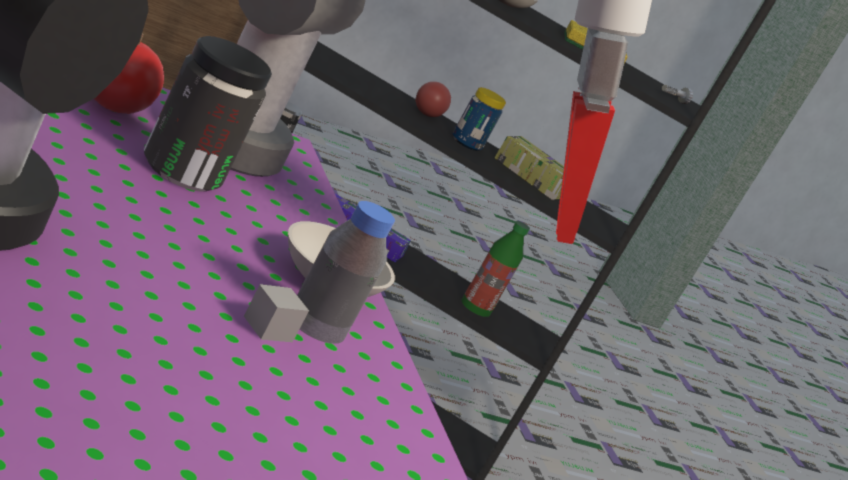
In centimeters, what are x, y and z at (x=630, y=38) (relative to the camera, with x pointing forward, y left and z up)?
(443.6, -64.5, 62.9)

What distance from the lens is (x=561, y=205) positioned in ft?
3.808

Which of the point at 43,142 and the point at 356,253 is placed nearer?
the point at 356,253

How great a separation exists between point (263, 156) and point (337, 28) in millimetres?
133

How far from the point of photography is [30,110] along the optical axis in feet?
3.068

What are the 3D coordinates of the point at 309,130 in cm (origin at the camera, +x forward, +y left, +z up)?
(399.4, 32.2, 30.8)

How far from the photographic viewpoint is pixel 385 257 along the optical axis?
41.57 inches

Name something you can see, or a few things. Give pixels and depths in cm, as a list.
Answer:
- block (276,313): 101.3 cm
- bottle (345,273): 104.0 cm

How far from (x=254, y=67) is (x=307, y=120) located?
2.905 meters

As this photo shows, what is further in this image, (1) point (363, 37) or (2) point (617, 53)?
(1) point (363, 37)

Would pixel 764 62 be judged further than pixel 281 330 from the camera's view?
Yes

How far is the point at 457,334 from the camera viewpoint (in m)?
3.257

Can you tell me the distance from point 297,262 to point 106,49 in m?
0.263

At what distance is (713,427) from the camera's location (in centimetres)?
350.8

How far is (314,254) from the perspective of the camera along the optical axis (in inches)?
46.39

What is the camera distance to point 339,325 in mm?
1060

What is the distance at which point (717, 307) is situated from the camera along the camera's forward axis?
437.2 cm

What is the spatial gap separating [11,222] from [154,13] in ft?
6.825
